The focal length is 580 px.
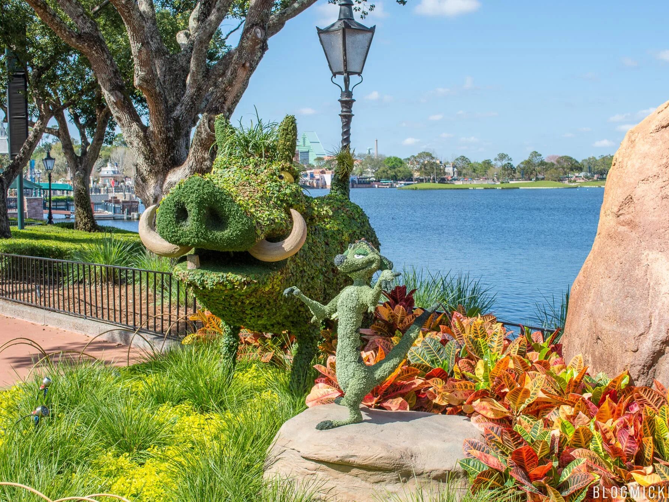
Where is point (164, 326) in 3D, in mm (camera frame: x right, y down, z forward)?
(-2399, 1070, 8302)

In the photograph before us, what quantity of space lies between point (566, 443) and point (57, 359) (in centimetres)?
604

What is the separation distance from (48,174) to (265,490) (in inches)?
1289

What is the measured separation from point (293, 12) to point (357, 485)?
413 inches

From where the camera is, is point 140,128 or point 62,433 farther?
point 140,128

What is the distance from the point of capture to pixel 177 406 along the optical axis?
478cm

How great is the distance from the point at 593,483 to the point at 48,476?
3.24 metres

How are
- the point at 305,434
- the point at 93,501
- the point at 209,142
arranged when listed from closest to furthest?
the point at 93,501
the point at 305,434
the point at 209,142

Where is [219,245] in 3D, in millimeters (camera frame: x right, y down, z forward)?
(-787, -39, 4022)

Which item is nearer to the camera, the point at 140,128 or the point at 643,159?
the point at 643,159

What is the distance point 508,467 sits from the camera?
10.8ft

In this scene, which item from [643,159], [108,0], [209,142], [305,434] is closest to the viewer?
[305,434]

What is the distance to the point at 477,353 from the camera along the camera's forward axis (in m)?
4.69

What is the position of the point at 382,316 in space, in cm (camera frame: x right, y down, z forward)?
(46, 63, 561)

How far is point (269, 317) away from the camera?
4.77m

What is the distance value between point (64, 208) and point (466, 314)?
60668mm

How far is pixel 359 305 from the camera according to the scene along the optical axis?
12.5 ft

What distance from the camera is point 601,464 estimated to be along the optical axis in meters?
3.25

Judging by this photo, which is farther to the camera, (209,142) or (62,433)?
(209,142)

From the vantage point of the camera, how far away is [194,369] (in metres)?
5.10

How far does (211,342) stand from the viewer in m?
5.96

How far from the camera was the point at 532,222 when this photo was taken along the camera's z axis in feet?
137

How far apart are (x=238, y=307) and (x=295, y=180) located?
128 cm
